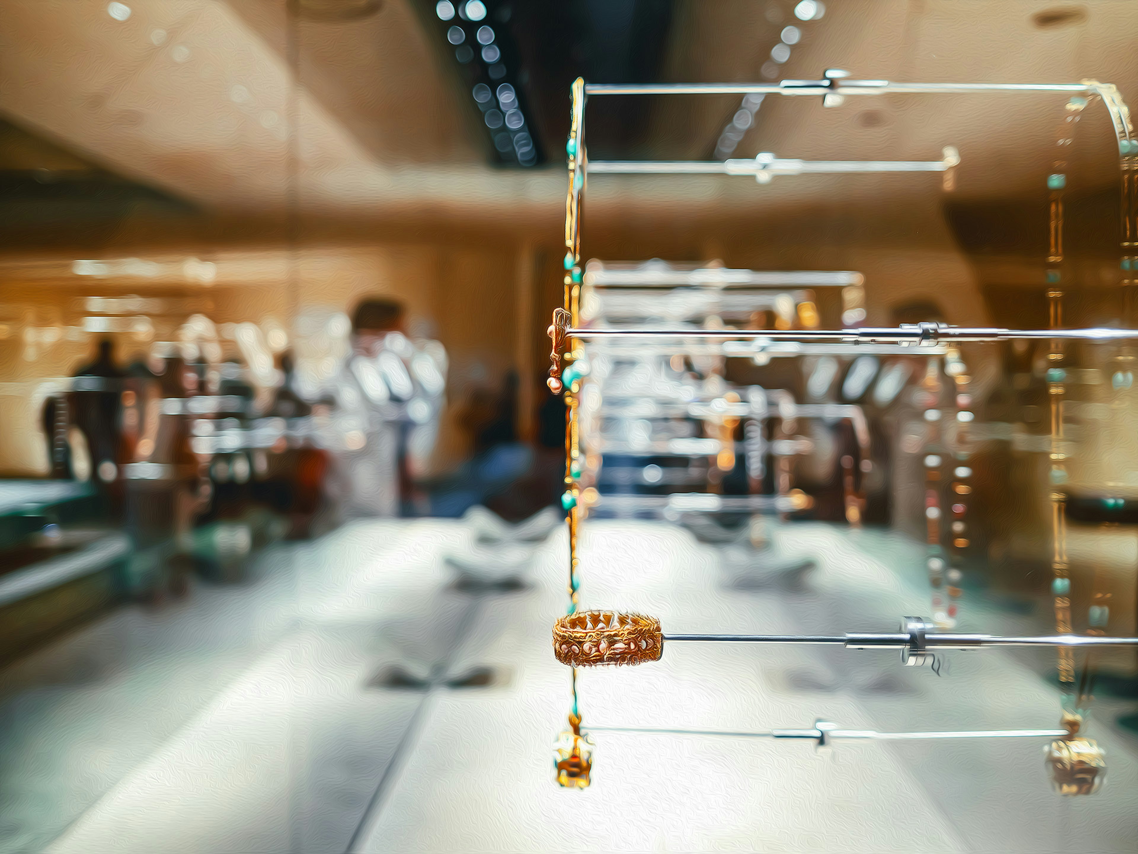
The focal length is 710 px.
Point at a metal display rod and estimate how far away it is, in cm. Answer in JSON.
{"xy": [826, 88], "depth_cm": 17.5}
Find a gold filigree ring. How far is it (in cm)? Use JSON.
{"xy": [607, 639], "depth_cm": 15.6}
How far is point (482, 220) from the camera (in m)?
0.25
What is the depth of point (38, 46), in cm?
17.4
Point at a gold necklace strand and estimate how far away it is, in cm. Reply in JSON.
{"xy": [571, 379], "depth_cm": 16.3}
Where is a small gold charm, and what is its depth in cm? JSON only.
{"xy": [556, 347], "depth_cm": 16.2}
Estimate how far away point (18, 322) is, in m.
0.17
